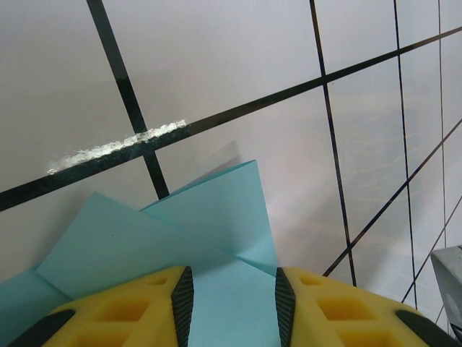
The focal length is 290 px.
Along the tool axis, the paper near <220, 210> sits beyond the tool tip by 1.9 centimetres.
